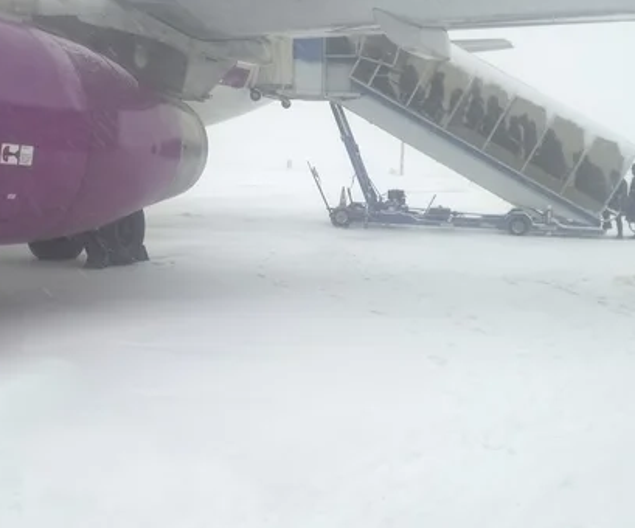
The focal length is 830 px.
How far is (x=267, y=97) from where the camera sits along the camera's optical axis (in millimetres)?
14486

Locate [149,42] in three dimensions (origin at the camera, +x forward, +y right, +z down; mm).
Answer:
(7935, -1591, -2104)

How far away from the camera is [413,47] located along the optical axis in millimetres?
7480

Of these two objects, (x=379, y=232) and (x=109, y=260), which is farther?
(x=379, y=232)

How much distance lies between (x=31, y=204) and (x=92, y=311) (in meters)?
1.15

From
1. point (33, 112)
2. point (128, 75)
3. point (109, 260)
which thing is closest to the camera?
point (33, 112)

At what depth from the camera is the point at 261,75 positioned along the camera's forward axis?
12342 millimetres

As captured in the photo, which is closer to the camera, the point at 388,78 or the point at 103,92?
the point at 103,92

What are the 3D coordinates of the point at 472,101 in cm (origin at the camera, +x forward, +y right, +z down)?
(1451, 275, -288)

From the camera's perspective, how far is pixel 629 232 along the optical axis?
638 inches

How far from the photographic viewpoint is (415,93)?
14.4m

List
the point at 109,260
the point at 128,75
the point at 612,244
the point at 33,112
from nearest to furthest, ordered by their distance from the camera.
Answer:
1. the point at 33,112
2. the point at 128,75
3. the point at 109,260
4. the point at 612,244

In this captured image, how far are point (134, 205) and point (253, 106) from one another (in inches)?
333

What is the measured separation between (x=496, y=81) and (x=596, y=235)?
3.29 meters

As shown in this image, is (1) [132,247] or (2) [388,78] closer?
(1) [132,247]

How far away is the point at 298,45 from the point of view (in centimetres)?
1406

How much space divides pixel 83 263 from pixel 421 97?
735cm

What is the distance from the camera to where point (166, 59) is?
816 cm

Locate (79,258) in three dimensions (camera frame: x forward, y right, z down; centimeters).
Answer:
(972, -272, -7)

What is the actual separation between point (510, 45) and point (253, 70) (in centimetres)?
577

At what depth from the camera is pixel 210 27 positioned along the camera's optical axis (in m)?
7.99

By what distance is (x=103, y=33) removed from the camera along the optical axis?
296 inches

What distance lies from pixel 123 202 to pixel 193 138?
1.27 m
